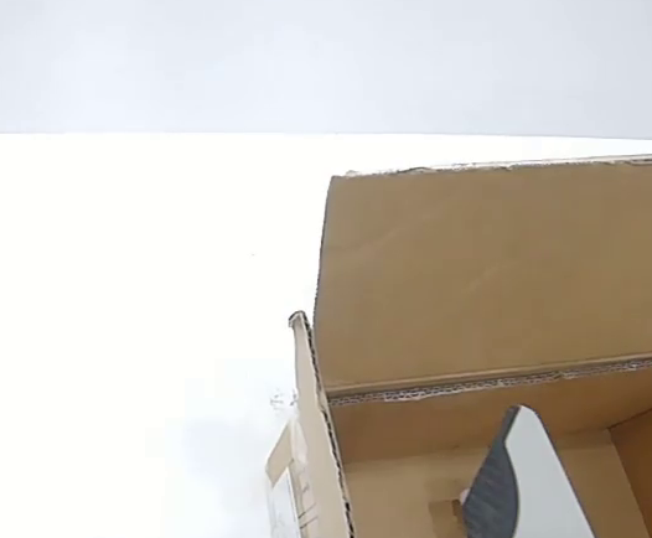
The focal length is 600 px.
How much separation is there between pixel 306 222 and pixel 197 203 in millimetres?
103

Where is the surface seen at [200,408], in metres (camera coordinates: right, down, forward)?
(-0.098, 0.110, 0.460)

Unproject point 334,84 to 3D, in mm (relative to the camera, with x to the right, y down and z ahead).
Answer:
(13, -452, 1612)

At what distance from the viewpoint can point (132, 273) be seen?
1.668ft

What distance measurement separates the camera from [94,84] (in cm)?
144.7

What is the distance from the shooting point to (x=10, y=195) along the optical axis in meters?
0.521

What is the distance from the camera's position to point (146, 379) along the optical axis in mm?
461

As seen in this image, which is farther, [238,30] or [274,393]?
[238,30]

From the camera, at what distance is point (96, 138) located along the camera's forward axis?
0.574m

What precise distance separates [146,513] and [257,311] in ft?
0.642

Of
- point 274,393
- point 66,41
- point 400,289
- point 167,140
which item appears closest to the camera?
point 400,289

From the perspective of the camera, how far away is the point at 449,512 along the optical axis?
46.0cm

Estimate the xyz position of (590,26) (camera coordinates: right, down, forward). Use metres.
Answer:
(0.730, -0.669, 1.951)

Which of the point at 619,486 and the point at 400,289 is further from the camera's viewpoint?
the point at 619,486

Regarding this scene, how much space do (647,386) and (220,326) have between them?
30.9cm

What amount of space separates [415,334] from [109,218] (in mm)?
335

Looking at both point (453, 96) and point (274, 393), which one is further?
point (453, 96)

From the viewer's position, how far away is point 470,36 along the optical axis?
181.4 cm

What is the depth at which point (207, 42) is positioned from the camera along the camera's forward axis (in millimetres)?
1597

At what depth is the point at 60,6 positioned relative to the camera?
1559 millimetres

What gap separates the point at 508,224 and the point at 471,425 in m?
0.179

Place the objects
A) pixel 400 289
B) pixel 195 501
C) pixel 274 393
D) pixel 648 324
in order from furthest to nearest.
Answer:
pixel 274 393 > pixel 195 501 > pixel 648 324 > pixel 400 289

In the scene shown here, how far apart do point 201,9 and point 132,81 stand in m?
0.316
